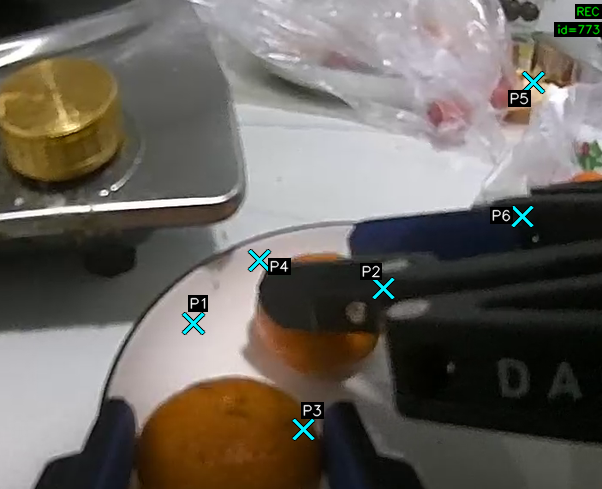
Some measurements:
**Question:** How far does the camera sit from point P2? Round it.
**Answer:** Somewhere near 4 inches.

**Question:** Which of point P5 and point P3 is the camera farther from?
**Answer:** The more distant is point P5.

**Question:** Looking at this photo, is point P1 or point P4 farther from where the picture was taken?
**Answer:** Point P4, it's more distant.

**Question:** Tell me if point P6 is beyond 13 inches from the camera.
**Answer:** Nope

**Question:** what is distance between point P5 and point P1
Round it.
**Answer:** Somewhere around 19 inches.

